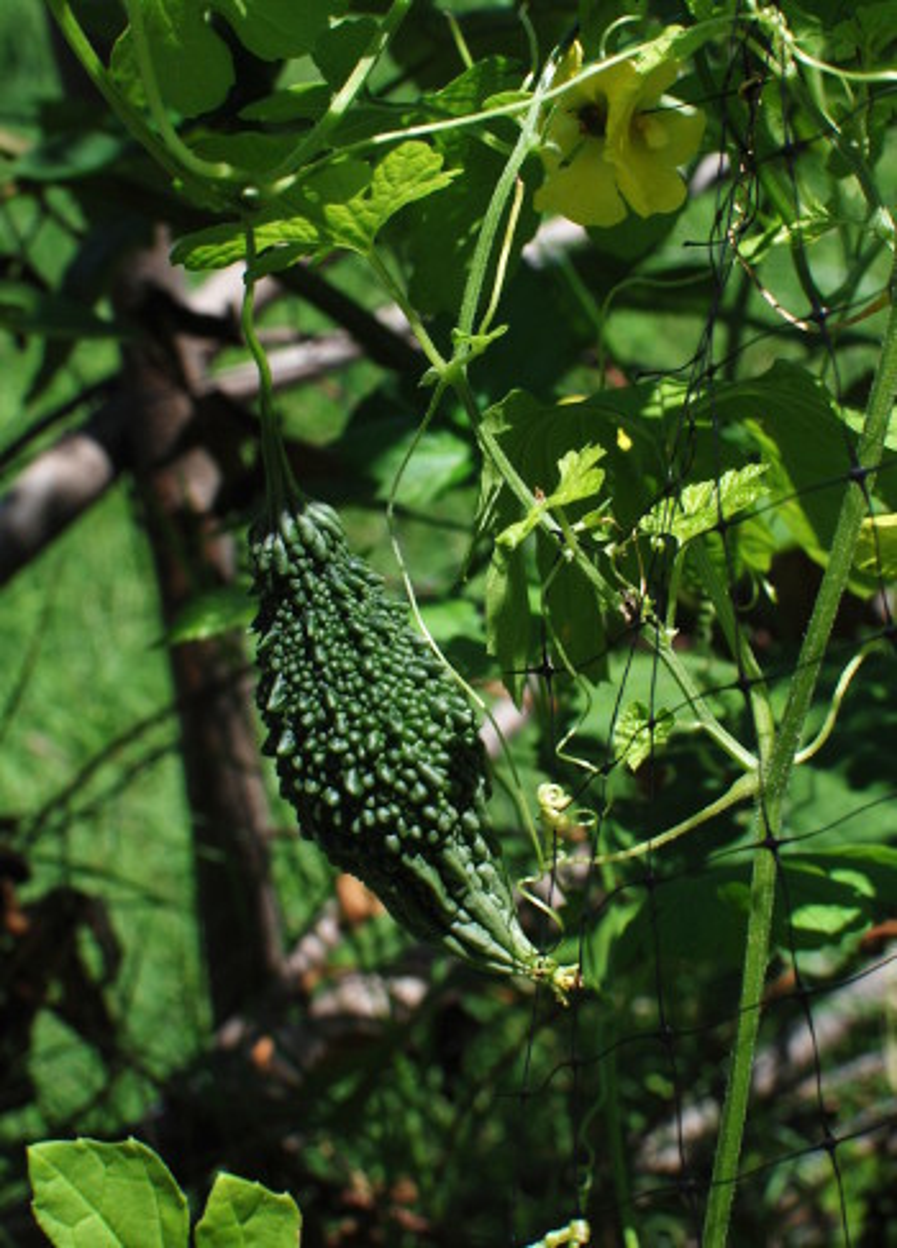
The true width of the bitter melon fruit is 43 mm.
At full length, the bitter melon fruit measures close to 116 mm.
A gripper closing on the yellow flower needs an opening of about 40 mm.
A string stretched from the large green leaf at pixel <324, 211> to the yellow flower at pixel <616, 144> would measure 64 mm.
The camera is separated from the wooden branch at pixel <201, 662> by 1052 mm.
